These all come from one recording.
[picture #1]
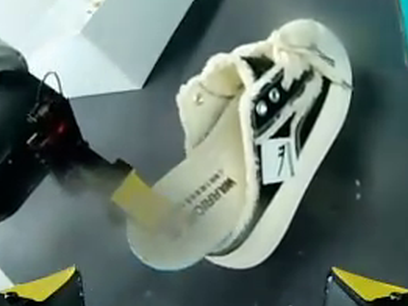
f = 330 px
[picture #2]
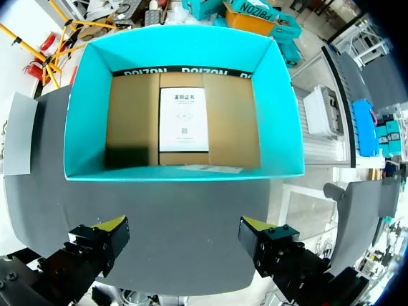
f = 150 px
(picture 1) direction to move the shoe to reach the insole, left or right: left
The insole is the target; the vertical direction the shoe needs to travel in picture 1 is down.
